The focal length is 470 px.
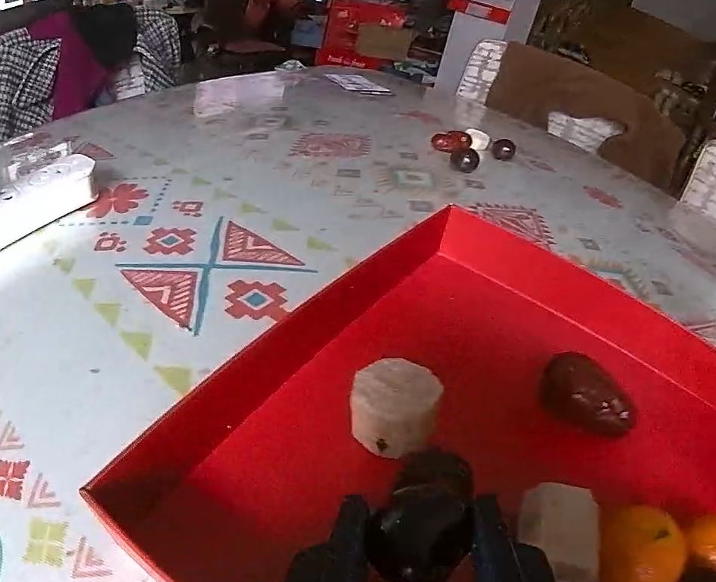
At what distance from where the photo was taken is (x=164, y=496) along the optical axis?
0.432 ft

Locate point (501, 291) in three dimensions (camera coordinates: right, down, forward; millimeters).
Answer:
(81, -1, 257)

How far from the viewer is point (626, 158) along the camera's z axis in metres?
0.776

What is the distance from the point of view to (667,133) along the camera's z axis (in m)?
0.740

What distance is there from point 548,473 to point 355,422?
0.258 ft

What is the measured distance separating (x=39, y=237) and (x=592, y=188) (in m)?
0.532

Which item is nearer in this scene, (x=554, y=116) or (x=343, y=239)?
(x=343, y=239)

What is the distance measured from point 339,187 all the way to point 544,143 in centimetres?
40.5

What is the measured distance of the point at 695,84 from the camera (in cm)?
277.6

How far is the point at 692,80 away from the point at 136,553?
13.962 feet

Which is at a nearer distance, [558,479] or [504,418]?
[558,479]

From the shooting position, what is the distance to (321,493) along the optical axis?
0.467 ft

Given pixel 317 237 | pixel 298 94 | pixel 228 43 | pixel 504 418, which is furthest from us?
pixel 228 43

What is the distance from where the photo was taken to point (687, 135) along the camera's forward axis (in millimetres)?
2324

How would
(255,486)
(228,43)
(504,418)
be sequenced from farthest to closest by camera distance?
(228,43) > (504,418) > (255,486)

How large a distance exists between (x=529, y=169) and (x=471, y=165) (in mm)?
106

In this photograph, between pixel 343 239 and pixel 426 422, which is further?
pixel 343 239

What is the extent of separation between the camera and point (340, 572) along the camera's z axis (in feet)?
0.258

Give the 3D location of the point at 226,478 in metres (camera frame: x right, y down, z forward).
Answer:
(-0.045, 0.060, 0.142)

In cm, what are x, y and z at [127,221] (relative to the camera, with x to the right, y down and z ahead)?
(-14.9, -5.1, 27.4)

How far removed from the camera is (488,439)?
0.169 metres

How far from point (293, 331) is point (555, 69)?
89.0 cm

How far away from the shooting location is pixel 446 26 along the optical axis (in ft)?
7.844
